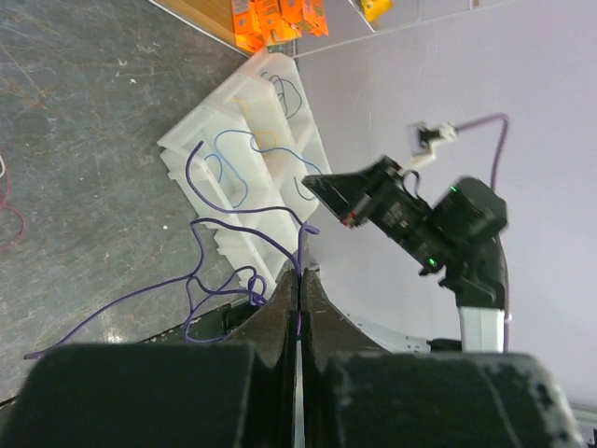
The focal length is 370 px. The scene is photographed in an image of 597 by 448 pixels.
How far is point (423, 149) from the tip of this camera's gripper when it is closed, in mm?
340

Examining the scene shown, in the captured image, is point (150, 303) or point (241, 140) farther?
point (241, 140)

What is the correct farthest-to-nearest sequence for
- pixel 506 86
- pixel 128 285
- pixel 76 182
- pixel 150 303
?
pixel 506 86, pixel 150 303, pixel 128 285, pixel 76 182

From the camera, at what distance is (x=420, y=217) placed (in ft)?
1.467

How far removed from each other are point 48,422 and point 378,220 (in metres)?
0.448

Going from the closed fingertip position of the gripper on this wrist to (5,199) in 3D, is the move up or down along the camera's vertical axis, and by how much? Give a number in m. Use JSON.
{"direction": "up", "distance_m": 0.045}

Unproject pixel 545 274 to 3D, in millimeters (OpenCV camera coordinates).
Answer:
(510, 106, 767)

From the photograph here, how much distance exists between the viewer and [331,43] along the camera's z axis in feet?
3.039

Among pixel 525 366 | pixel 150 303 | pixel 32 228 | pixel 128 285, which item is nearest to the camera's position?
pixel 525 366

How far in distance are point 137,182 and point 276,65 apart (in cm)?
39.5

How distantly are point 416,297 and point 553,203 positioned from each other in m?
0.358

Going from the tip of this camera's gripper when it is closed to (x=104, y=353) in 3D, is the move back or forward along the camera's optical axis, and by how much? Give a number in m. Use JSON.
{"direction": "back", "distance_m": 0.116}

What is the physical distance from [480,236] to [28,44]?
1.729ft

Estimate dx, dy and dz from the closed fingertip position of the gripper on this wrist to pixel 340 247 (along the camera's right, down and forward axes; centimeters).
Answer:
(9.7, 4.1, 82.2)

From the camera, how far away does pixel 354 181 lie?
0.470 m

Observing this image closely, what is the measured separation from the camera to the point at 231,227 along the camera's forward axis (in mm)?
556

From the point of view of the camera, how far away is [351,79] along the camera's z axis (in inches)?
35.91

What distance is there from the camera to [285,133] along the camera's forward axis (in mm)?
696

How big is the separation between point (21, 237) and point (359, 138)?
2.398 ft

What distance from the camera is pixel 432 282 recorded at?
2.869ft

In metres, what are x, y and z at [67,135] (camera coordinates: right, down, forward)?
(-0.267, -0.101, 0.409)

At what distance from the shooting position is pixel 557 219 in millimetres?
747

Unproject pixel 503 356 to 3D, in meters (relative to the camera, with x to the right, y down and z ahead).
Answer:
(0.019, 0.012, 0.034)

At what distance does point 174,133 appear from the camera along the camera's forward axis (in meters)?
0.508

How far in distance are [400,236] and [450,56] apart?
0.564 metres

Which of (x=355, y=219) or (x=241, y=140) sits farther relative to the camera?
(x=241, y=140)

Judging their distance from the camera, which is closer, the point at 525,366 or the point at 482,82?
the point at 525,366
